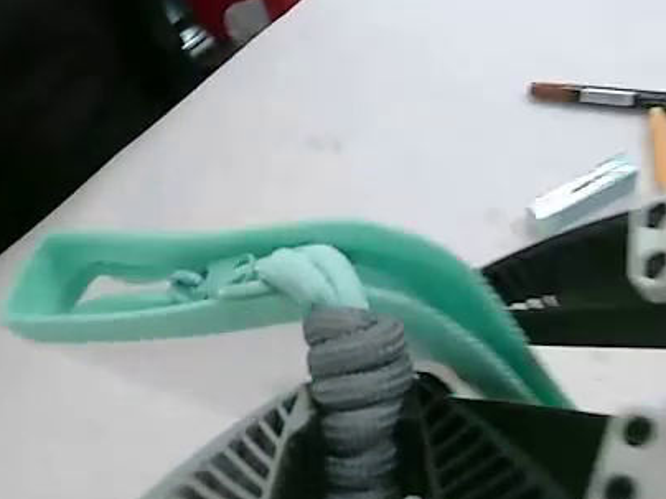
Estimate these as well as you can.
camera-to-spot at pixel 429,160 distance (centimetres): 42.4
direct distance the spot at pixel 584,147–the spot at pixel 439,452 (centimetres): 32.2
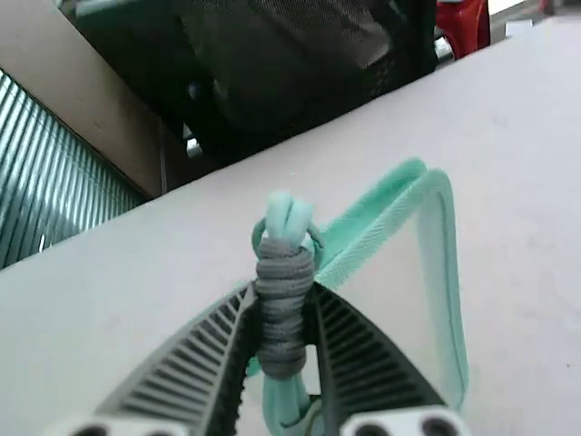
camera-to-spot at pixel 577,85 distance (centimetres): 39.8
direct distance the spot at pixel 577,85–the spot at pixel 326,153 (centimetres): 25.7
